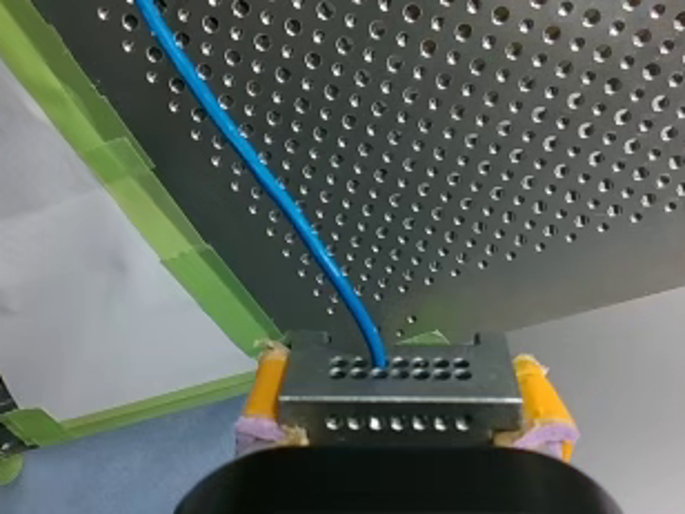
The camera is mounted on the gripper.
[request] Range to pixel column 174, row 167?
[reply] Its depth is about 434 mm.
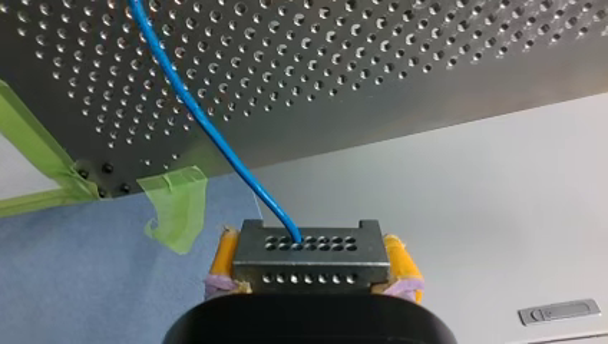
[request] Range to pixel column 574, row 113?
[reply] Its depth is about 439 mm.
